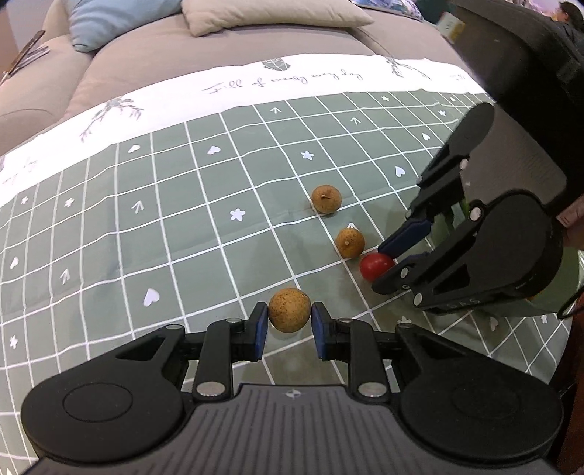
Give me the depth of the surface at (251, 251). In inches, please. 9.3in
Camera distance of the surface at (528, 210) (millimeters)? 82mm
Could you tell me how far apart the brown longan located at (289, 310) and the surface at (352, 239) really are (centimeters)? 10.0cm
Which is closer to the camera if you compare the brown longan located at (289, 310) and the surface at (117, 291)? the brown longan located at (289, 310)
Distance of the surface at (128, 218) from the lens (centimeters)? 24.1cm
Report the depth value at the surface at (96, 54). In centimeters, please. 52.5cm
